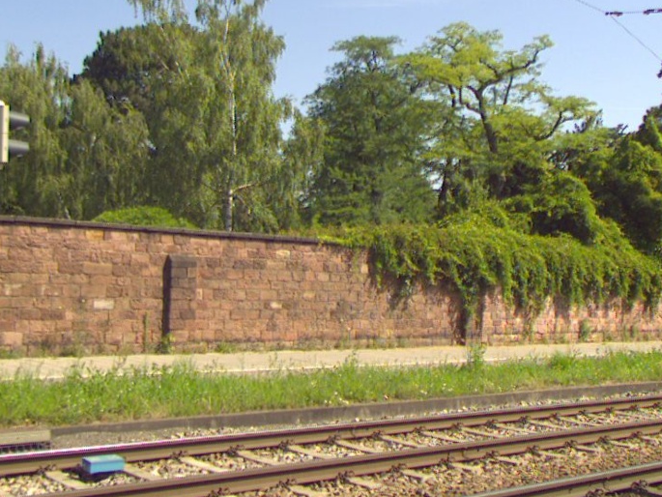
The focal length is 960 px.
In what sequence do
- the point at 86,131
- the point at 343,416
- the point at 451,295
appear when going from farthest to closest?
the point at 86,131 > the point at 451,295 > the point at 343,416

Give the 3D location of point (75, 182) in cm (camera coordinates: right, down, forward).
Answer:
(-1154, -285, 4289)

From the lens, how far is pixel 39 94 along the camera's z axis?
144ft

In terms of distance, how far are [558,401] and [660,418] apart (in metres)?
1.40

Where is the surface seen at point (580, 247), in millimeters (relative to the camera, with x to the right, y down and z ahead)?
(6338, -27, 24902)

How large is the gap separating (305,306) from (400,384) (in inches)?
259

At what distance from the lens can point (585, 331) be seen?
25.2 meters

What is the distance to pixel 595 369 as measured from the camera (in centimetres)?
1533

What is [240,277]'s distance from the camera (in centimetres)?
1741

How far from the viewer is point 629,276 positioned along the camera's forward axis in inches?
1050

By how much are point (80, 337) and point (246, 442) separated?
6.97 metres

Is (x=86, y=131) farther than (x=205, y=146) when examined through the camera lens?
Yes

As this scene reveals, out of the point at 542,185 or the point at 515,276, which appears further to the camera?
the point at 542,185

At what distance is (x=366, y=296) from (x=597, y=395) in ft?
20.5

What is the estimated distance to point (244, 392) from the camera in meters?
10.6

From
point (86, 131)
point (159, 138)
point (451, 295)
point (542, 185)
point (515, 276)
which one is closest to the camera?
point (451, 295)

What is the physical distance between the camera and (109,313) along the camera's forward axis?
15.6 meters

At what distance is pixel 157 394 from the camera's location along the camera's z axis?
997 centimetres

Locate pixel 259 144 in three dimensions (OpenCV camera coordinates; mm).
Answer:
(-2710, -3700, 35835)

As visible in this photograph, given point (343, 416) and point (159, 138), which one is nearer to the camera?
point (343, 416)

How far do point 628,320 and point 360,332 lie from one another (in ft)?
35.0

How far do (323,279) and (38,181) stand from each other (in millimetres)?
27472

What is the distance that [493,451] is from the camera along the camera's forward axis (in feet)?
29.8
